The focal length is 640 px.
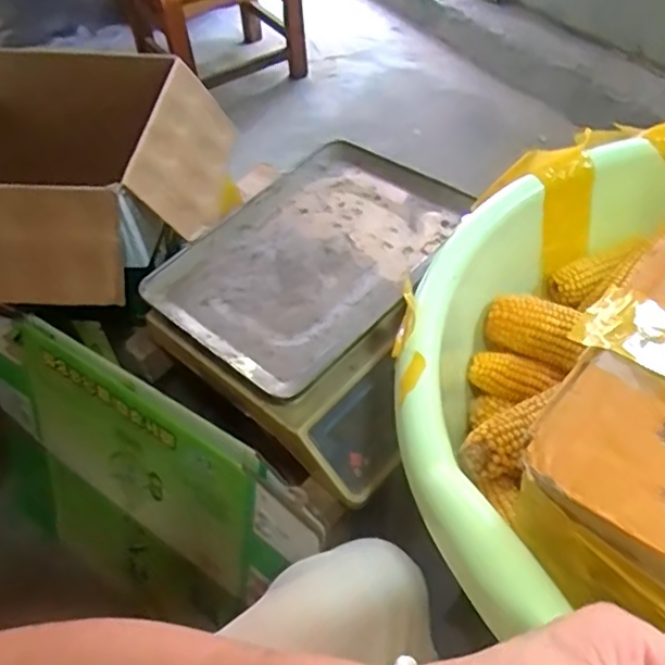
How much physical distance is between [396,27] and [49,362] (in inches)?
60.39

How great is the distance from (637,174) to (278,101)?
129.8 centimetres

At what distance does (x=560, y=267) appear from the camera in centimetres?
65.2

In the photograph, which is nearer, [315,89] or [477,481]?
[477,481]

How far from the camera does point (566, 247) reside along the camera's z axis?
647 millimetres

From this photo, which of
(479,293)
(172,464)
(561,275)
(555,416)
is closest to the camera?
(555,416)

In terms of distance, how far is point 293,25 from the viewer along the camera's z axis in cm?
159.0

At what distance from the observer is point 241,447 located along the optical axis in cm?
64.0

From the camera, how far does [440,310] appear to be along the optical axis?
0.518 meters

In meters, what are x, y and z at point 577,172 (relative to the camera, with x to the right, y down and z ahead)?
(0.229, -0.150, 0.601)

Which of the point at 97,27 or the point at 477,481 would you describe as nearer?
the point at 477,481

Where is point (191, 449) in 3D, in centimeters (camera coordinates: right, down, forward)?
(-14.8, 12.3, 67.4)

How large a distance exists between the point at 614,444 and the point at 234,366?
1.178 ft

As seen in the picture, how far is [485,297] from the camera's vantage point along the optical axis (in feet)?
1.944

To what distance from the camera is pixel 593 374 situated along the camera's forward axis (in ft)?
1.260

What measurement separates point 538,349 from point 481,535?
0.234m

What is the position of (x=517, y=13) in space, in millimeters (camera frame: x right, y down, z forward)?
(487, -839, 1690)

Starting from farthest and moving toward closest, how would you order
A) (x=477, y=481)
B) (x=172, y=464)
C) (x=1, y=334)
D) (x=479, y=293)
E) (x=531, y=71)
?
1. (x=531, y=71)
2. (x=1, y=334)
3. (x=172, y=464)
4. (x=479, y=293)
5. (x=477, y=481)

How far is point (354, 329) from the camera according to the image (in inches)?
24.96

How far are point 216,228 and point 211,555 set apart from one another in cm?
39.0

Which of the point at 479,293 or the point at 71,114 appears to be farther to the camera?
the point at 71,114

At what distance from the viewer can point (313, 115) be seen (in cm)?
181.2

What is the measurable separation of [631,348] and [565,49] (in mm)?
1502
